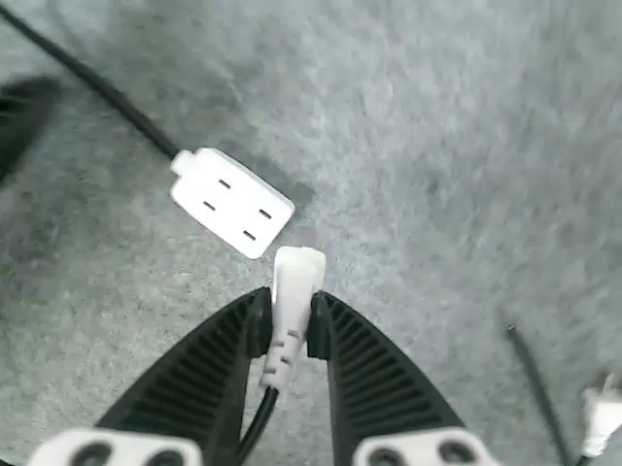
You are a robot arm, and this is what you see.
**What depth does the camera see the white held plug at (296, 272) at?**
119 millimetres

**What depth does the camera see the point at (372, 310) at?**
228 millimetres

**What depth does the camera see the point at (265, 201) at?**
192 millimetres

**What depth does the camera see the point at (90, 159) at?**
205 millimetres

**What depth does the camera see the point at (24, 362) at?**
230 millimetres

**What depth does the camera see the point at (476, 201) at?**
216 millimetres

